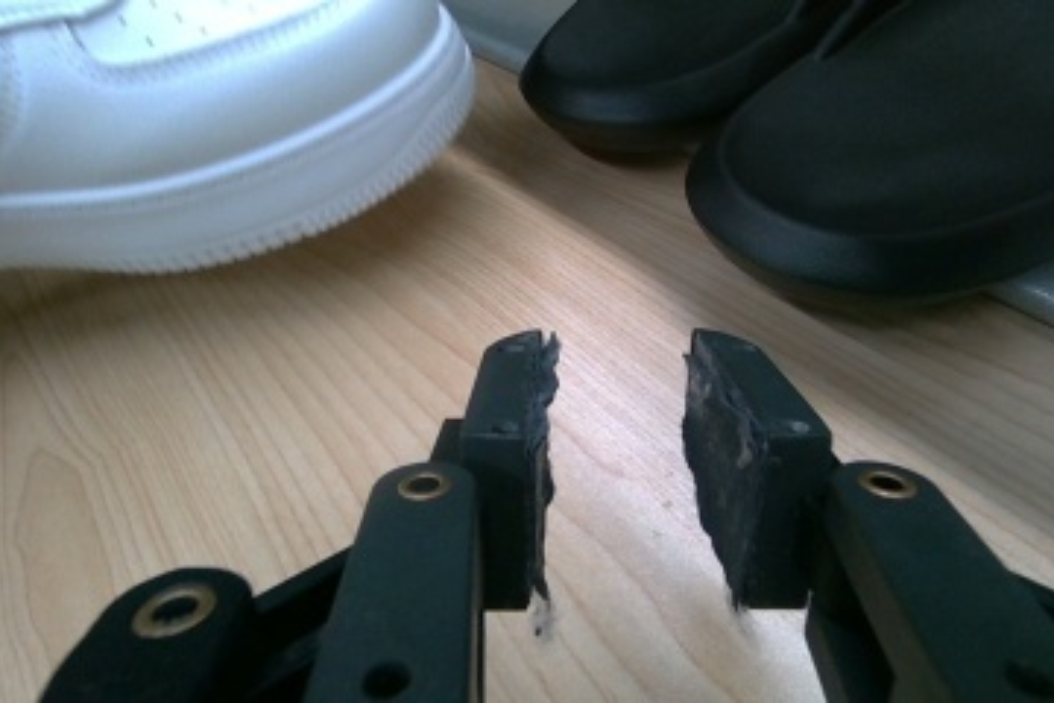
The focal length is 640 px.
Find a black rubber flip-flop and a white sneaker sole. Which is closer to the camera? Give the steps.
Black rubber flip-flop: at (952, 147), depth ≈ 15.2 cm
White sneaker sole: at (203, 218), depth ≈ 19.1 cm
Comparison: 15.2 < 19.1
Closer to the camera: black rubber flip-flop
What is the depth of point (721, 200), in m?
0.159
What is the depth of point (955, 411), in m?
0.151
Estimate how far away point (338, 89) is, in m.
0.185
